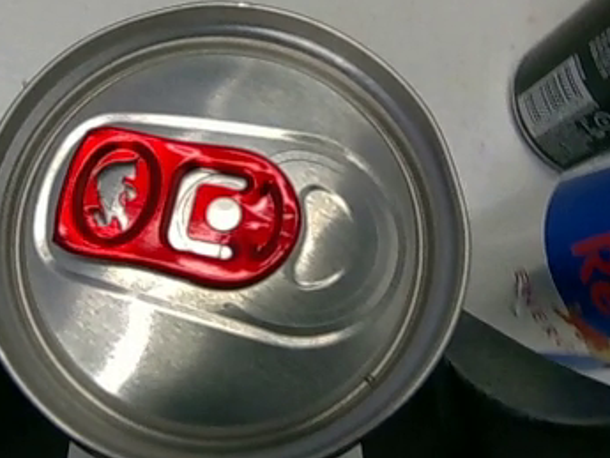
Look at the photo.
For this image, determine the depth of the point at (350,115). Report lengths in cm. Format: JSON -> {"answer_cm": 8.8}
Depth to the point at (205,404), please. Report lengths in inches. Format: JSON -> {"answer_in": 3.1}
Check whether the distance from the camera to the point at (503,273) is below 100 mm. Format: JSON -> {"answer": false}
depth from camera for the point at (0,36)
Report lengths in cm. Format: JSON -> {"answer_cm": 20.3}
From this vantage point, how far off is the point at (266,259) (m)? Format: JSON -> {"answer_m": 0.081}
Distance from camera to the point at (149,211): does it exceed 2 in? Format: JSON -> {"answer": true}
